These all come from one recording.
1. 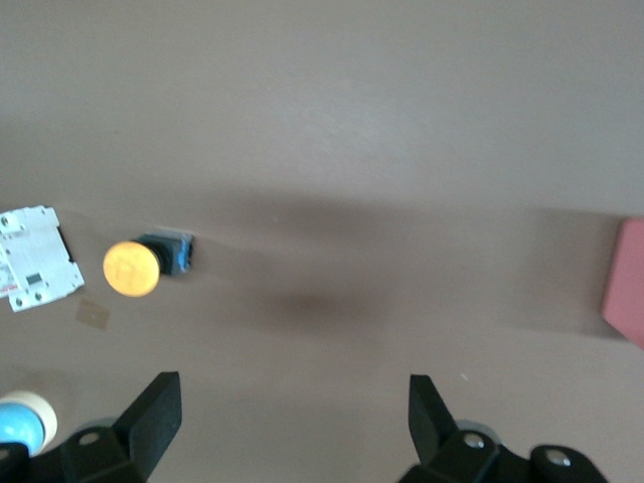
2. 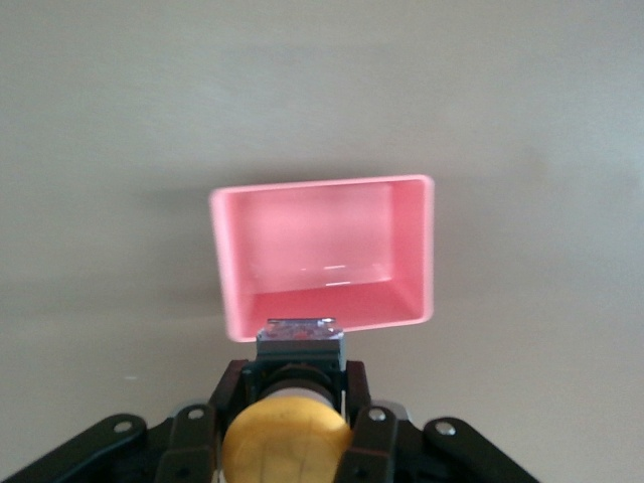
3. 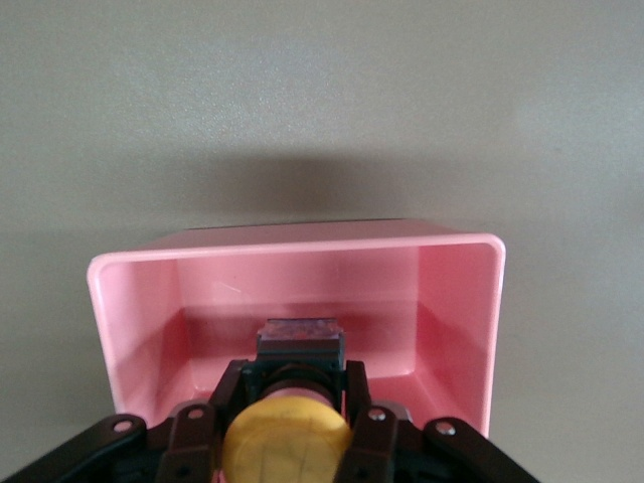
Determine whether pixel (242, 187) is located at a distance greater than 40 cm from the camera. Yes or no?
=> no
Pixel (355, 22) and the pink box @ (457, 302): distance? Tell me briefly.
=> I get 13.9 cm.
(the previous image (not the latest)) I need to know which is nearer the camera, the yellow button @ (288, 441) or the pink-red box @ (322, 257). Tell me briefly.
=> The closer one is the yellow button.
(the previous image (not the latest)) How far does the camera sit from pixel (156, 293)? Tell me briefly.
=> 33.2 cm, roughly.
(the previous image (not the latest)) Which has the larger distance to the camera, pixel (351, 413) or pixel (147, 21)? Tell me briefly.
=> Probably pixel (147, 21).
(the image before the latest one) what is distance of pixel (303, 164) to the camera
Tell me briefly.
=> I'd estimate 32.1 cm.
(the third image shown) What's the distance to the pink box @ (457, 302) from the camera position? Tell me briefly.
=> Roughly 17.3 cm.
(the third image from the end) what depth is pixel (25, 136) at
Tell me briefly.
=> Estimated at 33.0 cm.
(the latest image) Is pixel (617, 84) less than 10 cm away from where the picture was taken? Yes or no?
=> no
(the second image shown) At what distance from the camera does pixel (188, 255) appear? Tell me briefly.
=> Estimated at 32.8 cm.
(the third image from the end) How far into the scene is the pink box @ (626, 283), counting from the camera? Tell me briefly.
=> Maybe 33.2 cm.
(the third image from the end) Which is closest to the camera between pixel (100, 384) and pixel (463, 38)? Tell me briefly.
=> That's pixel (463, 38).
